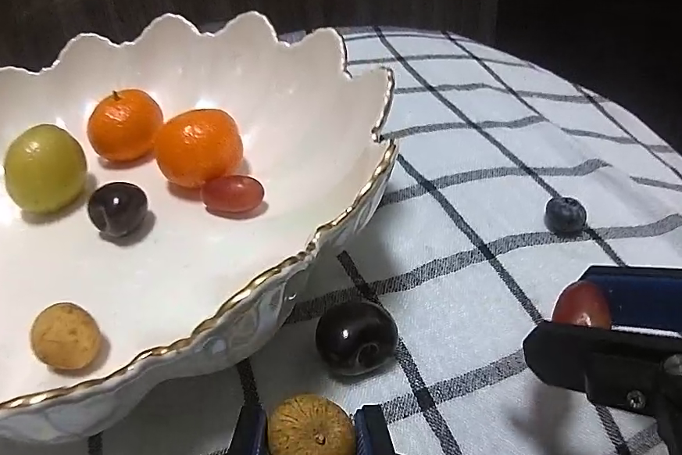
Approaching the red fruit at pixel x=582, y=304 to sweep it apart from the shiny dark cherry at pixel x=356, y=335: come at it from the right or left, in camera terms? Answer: Left.
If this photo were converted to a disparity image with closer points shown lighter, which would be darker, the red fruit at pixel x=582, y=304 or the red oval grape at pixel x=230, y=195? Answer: The red oval grape.
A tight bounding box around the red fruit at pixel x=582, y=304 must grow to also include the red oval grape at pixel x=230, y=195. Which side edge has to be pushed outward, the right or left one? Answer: Left.
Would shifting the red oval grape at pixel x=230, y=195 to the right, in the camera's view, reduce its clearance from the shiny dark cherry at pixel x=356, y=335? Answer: Yes.
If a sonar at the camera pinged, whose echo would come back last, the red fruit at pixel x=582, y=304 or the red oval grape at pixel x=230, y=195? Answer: The red oval grape.
